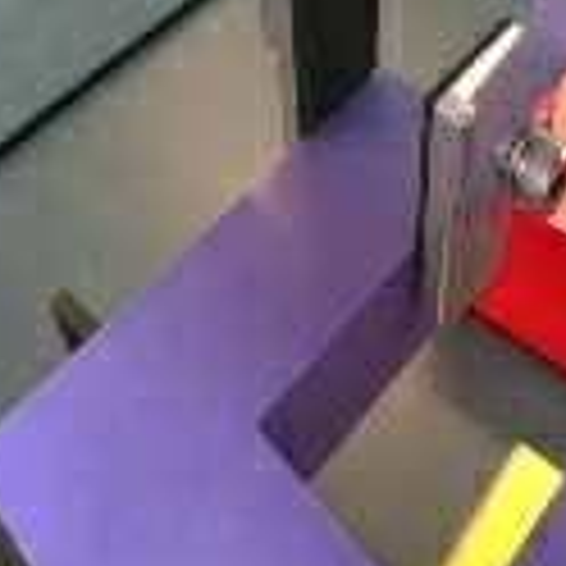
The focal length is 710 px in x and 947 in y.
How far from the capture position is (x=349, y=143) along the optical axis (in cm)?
15.6

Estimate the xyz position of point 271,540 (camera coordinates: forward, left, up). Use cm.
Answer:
(11.3, 0.2, -3.1)

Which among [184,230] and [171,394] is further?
[184,230]

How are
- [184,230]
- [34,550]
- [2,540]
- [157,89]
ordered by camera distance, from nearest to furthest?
[34,550], [2,540], [184,230], [157,89]

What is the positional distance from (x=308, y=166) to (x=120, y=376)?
0.170ft

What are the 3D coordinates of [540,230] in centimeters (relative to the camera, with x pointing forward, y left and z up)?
(25.0, -9.3, 1.4)

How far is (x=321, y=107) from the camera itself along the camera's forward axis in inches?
6.22

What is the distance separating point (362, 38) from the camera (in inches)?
6.15

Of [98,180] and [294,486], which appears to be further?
[98,180]

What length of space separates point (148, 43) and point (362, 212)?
0.33m

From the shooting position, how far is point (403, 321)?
14.7cm

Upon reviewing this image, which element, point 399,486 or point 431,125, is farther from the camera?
point 399,486

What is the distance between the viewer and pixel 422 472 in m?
0.26

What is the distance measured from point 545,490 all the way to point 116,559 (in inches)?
5.61

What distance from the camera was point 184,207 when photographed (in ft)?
1.18

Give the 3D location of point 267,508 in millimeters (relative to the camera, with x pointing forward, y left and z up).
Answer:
(116, 3, -28)

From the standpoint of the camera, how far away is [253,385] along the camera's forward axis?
5.03 inches

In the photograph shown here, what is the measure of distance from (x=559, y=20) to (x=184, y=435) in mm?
82

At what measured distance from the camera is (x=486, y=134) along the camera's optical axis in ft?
0.40

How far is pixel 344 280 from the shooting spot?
138 millimetres

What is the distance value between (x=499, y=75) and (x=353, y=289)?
0.04 metres

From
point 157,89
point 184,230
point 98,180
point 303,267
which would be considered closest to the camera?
point 303,267

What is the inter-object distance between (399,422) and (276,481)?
0.536ft
